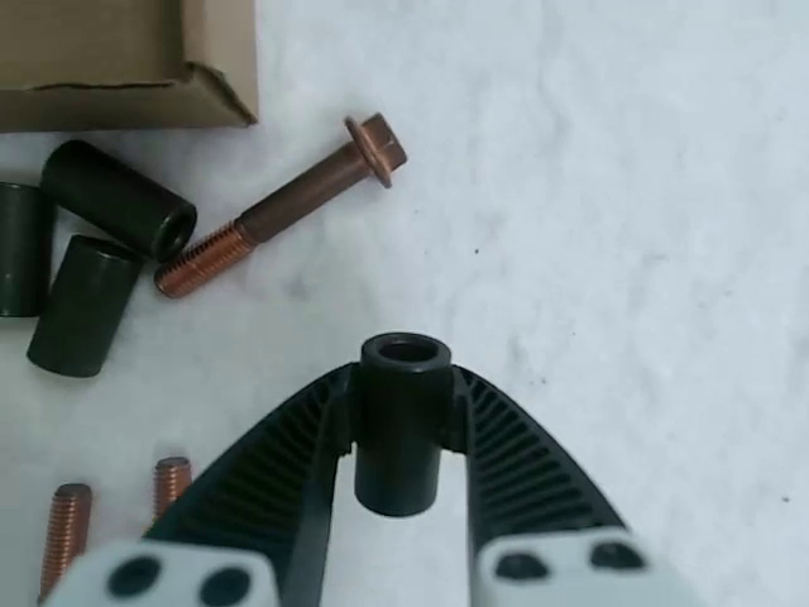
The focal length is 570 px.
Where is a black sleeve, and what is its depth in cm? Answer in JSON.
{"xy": [402, 436], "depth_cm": 12.1}
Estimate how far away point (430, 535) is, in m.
0.16
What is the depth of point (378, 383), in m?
0.12
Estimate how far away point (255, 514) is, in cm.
8.7
